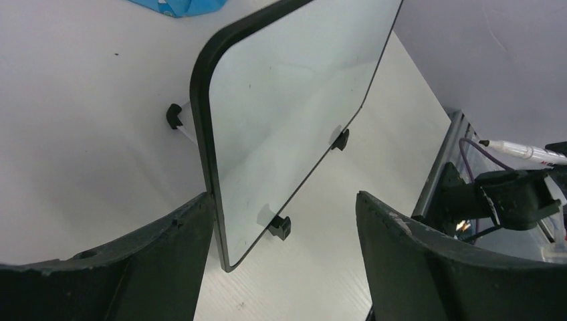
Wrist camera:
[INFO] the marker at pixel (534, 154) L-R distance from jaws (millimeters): right: 156
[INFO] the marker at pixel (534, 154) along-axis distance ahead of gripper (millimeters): 35
